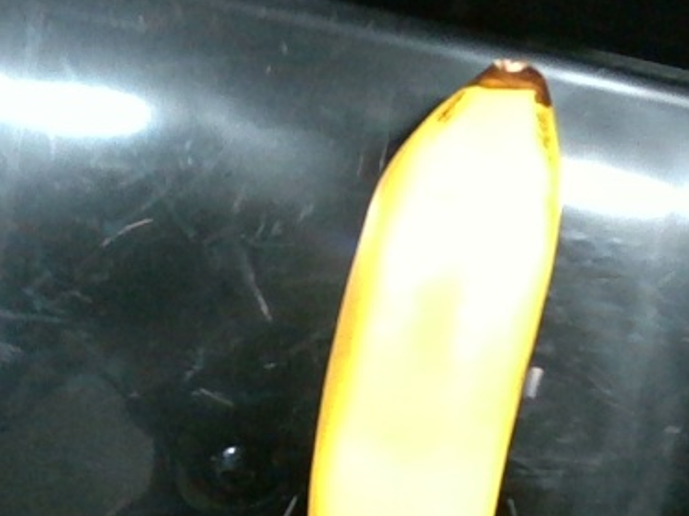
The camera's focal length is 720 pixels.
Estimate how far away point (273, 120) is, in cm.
15.9
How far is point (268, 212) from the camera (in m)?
0.161
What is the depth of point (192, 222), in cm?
16.0
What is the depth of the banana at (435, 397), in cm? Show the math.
Physical size ≈ 3.5 cm
Edge pixels: (326, 377), (516, 412)
Apparent size = √((516 - 326)² + (412 - 377)²) = 193 px
Depth = focal length · physical size / apparent size = 720 · 3.5 / 193 = 13.1 cm
